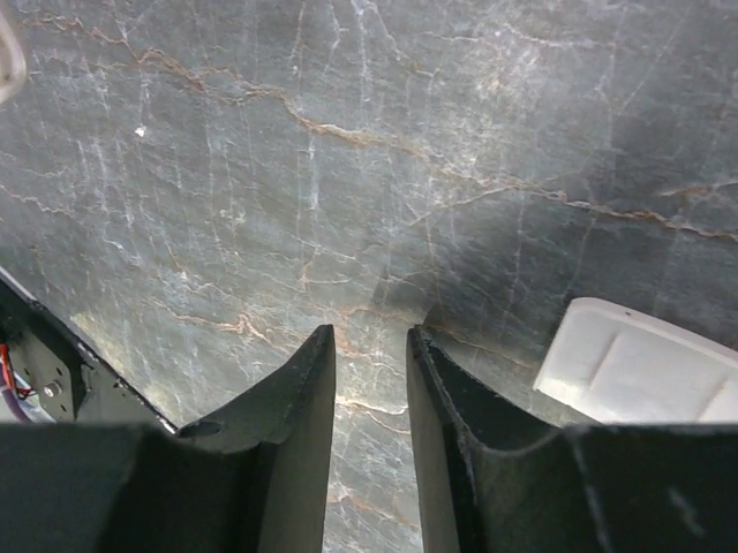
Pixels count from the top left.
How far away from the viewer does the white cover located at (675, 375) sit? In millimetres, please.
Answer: It's about 109 millimetres away.
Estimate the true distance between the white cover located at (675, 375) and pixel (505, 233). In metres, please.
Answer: Approximately 0.049 metres.
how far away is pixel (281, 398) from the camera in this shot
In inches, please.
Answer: I'd estimate 3.5 inches.
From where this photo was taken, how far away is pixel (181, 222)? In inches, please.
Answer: Depth: 7.6 inches.
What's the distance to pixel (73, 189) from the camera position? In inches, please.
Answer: Maybe 9.0 inches.
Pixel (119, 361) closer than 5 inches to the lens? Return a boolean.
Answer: false
